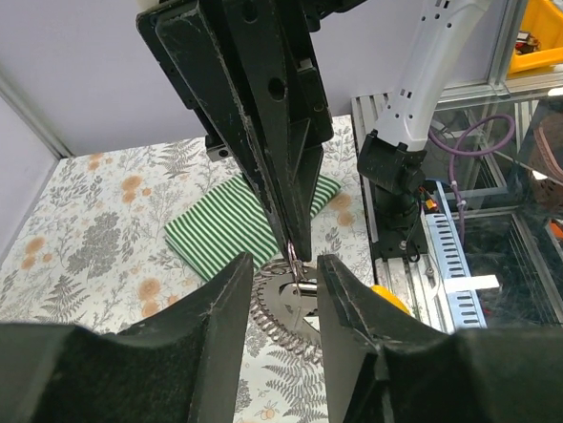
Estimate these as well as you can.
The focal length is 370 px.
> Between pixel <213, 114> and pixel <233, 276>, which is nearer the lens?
pixel <233, 276>
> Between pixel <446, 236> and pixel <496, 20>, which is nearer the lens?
pixel <446, 236>
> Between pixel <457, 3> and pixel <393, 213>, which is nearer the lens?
pixel <457, 3>
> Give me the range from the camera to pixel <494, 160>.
about 638 mm
